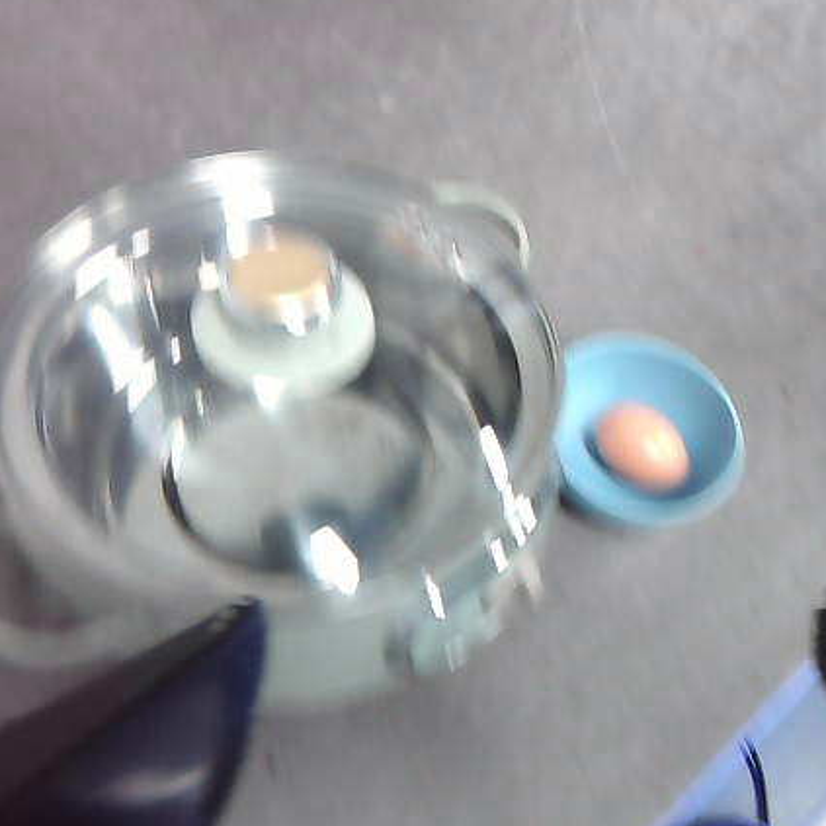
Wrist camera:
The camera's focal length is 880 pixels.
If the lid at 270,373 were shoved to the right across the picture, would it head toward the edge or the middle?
the middle
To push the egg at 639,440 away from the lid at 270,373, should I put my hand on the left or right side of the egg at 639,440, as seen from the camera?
left
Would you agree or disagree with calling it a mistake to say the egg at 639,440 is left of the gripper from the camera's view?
agree
